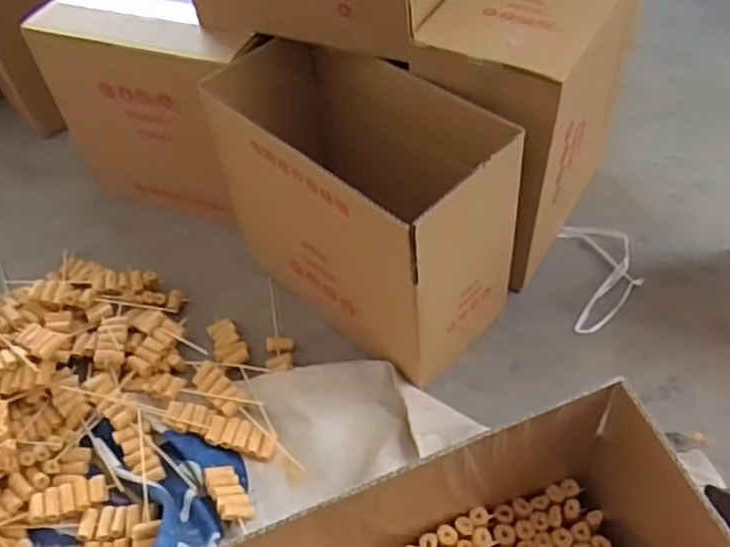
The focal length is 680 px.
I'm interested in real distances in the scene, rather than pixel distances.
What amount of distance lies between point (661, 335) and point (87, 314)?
2.666 feet

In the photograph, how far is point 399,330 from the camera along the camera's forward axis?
822mm

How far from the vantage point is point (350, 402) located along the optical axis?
882 mm

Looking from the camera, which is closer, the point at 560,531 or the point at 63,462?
the point at 560,531

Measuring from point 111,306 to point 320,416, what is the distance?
0.372 m

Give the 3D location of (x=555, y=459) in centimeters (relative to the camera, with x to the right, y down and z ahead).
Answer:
(17.2, 16.8, 61.2)

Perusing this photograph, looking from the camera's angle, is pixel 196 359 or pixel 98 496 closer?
pixel 98 496

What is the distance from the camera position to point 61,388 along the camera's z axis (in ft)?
3.012

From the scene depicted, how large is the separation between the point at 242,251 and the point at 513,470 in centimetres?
60.5

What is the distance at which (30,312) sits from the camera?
0.993m

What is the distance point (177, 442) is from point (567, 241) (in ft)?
2.076

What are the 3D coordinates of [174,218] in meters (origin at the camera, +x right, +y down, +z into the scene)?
(-0.319, -0.093, 1.135)

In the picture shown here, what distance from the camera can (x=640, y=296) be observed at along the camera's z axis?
984 millimetres

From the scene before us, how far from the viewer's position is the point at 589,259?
3.294ft

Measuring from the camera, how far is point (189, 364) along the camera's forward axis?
95.2cm

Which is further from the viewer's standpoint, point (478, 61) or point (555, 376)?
point (555, 376)

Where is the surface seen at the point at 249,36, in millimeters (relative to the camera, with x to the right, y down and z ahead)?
(-156, -319, 912)

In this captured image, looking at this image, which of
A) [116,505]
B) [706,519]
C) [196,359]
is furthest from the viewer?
[196,359]

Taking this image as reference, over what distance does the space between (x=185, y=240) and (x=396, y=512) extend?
2.255ft

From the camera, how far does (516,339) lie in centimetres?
94.7

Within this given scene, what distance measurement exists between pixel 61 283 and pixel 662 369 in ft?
2.833

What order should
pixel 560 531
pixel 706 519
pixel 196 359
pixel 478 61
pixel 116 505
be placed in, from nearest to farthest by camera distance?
pixel 706 519, pixel 560 531, pixel 478 61, pixel 116 505, pixel 196 359

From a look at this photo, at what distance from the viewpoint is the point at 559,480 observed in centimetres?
64.5
